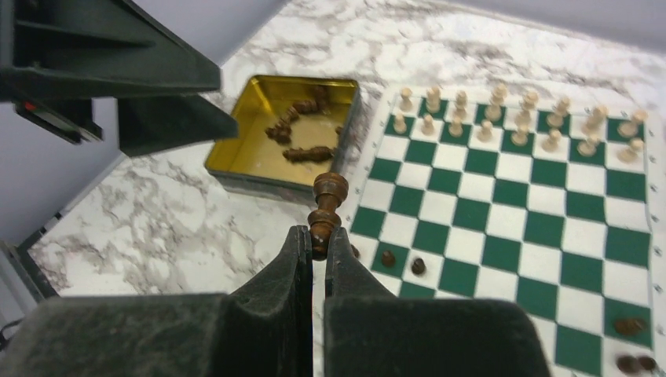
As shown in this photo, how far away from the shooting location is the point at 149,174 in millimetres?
526

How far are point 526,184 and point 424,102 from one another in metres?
0.175

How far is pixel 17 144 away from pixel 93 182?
111 mm

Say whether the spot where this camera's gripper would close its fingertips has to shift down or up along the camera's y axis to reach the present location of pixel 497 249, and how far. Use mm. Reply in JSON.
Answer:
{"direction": "down", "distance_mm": 44}

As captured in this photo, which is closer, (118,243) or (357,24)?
(118,243)

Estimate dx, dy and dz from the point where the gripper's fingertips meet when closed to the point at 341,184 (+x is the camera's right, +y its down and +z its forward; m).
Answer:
(0.008, -0.022, 0.011)

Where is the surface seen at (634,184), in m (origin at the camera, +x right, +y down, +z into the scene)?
(0.323, -0.006, 0.364)

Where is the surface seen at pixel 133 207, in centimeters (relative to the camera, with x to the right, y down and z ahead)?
(-29.8, 2.5, 50.1)

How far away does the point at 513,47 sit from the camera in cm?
49.6

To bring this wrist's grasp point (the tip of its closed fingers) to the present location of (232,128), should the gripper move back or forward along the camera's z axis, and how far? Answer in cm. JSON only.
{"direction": "forward", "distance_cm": 8.1}

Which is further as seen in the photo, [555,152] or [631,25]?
[631,25]

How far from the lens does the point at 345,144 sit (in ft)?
1.412

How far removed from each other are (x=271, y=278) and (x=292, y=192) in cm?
32.7

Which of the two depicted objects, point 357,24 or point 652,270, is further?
point 357,24

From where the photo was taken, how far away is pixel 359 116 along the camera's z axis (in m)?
0.490

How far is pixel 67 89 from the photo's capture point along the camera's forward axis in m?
0.146

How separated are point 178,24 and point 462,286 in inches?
23.87

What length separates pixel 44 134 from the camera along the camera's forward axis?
50.4 centimetres

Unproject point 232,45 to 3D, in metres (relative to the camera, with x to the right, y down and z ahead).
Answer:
(-0.208, -0.292, 0.686)

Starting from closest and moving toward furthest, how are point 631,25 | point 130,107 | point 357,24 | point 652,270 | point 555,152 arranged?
1. point 130,107
2. point 652,270
3. point 555,152
4. point 631,25
5. point 357,24

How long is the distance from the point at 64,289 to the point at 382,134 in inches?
18.96

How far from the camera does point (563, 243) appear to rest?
35.1 cm

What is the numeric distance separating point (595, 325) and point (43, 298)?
652 mm

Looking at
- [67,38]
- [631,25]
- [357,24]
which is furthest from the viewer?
[357,24]

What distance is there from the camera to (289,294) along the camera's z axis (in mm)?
76

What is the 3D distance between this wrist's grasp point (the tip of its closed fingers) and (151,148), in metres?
0.144

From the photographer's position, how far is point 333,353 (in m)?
0.031
